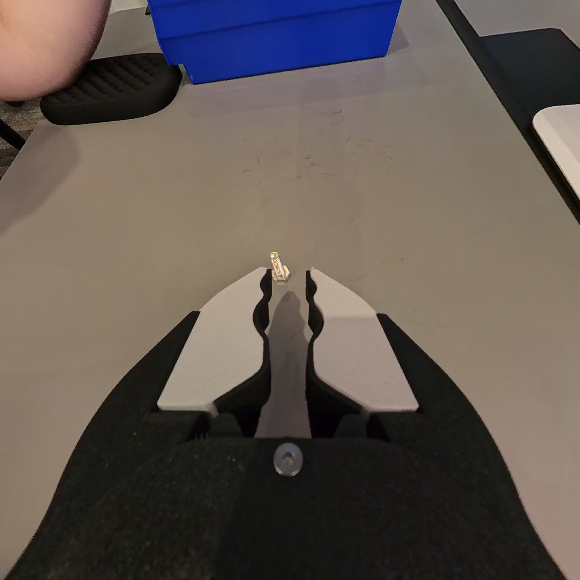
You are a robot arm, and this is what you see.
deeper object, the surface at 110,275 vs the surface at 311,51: surface at 311,51
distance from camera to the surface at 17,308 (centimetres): 21
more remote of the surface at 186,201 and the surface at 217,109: surface at 217,109
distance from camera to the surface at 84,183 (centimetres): 27
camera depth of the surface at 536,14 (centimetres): 33
